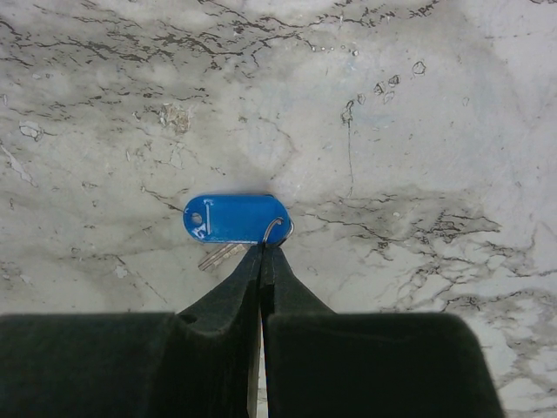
The blue-tagged key @ <236, 218> is at a depth of 15.7 cm.
The distance from the camera to the spot at <330, 104> comes out to 14.8 cm.
The depth of the spot at <48, 80> is 13.1 cm.
The estimated depth of the spot at <407, 189> from the camera is 16.9 cm.
The camera is separated from the spot at <508, 65> by 15.2 cm.
From the viewpoint of this photo, the spot at <529, 158> is 17.1 cm away.
